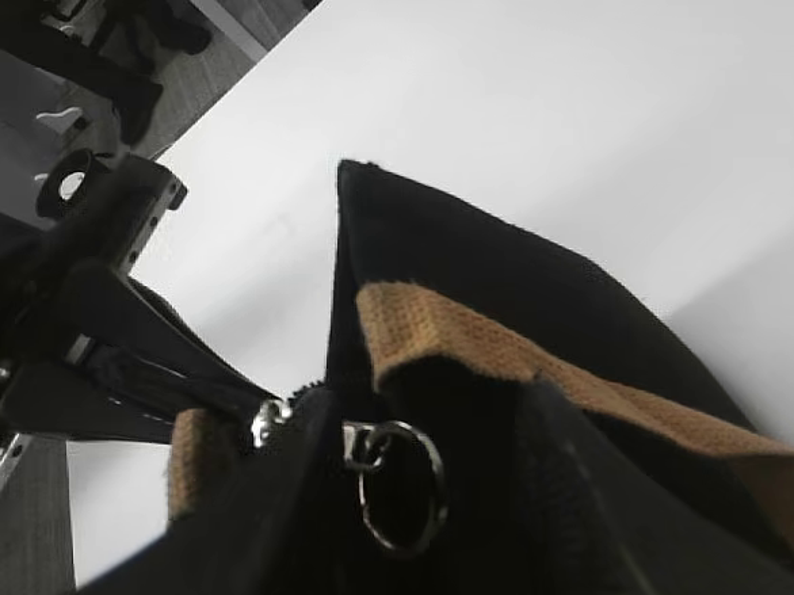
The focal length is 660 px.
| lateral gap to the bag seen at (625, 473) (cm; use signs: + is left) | -2.6 |
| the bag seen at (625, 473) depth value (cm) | 8.9 |
